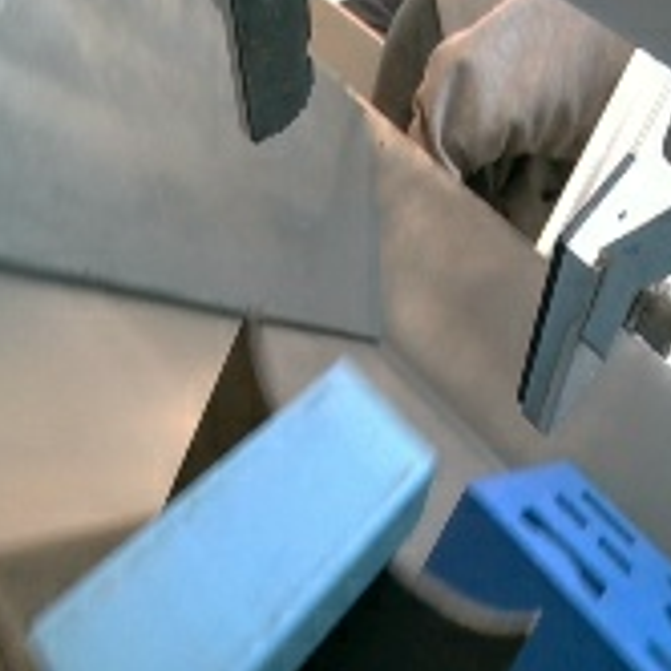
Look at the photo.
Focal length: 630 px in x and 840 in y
The camera depth at pixel (333,212) is 60.5 cm.
Along the camera's viewing axis, pixel (301,321) is 52.9 cm out.
Taking depth into account, pixel (301,321) and pixel (252,325) are 30.8 cm apart.
Relative to pixel (119,430), pixel (365,329) is further back by 35.6 cm.
Relative to the camera, pixel (236,559) sits at a depth of 15.4 cm.
